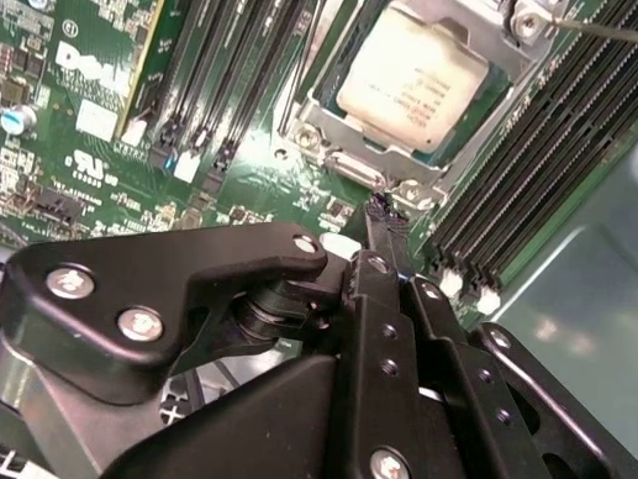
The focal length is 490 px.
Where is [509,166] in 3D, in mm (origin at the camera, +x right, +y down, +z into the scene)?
(75, -29, 191)

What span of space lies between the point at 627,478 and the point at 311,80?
0.147 meters

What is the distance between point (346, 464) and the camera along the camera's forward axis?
0.061 meters

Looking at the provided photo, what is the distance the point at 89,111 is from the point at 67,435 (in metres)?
0.151

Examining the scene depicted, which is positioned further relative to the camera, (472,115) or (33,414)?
(472,115)

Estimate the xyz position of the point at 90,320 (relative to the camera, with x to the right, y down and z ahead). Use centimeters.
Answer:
(-3.1, 1.1, 6.7)

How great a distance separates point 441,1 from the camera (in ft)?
0.516

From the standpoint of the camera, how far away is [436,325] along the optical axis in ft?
0.361

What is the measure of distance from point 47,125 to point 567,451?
0.651 ft

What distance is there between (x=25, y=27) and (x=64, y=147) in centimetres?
4.2

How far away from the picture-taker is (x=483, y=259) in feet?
0.688

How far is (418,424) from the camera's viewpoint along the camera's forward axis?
0.240ft

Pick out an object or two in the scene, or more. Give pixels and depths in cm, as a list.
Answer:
- cpu cover [353,153]: 18.5 cm
- case wall [637,274]: 16.2 cm

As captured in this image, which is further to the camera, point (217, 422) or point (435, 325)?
point (435, 325)

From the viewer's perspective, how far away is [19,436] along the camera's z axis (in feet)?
0.250

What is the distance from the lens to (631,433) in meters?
0.140

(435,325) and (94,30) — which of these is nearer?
(435,325)

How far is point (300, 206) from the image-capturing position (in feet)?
0.669
